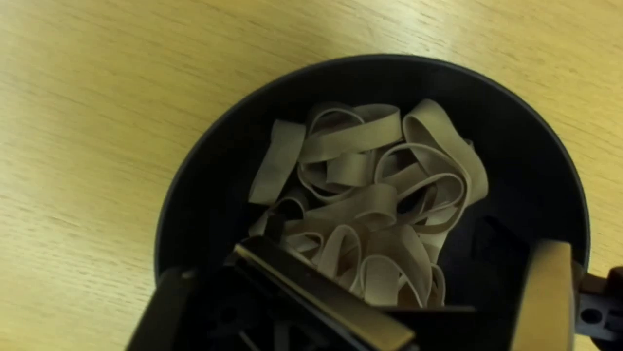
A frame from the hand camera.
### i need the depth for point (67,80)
About 18.3 centimeters from the camera.

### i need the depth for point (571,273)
About 10.9 centimeters from the camera.

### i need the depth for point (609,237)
About 21.5 centimeters from the camera.

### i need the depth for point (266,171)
About 17.8 centimeters from the camera.

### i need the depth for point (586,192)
About 20.9 centimeters from the camera.

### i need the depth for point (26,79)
About 18.2 centimeters from the camera.

